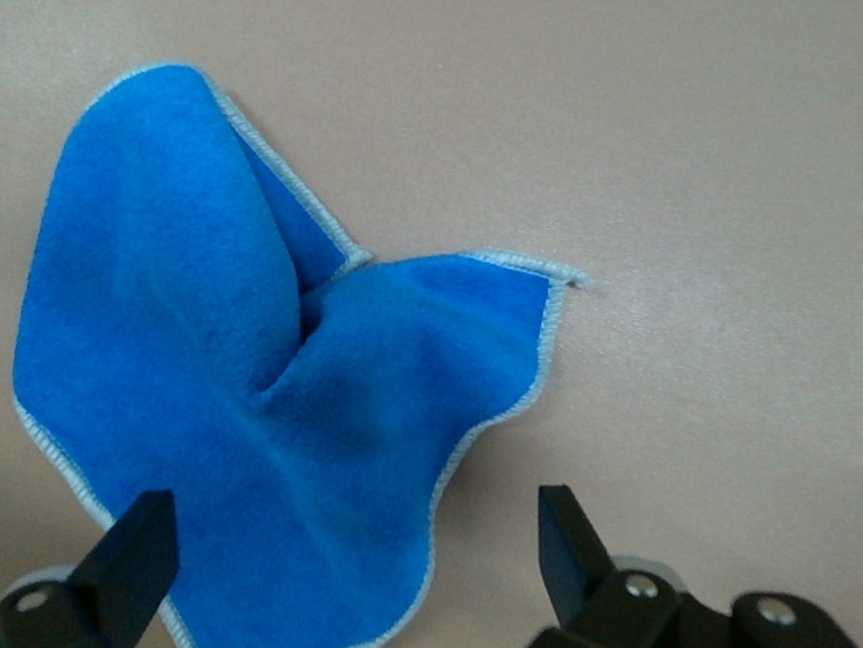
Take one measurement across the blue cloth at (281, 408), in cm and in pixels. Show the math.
Actual size: about 17.6 cm
Opposite edges: (30, 275), (440, 493)
Apparent size = sqrt((440 - 30)^2 + (493 - 275)^2) = 464 px
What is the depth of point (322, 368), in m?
0.179
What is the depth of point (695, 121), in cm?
22.5
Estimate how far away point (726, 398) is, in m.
0.219
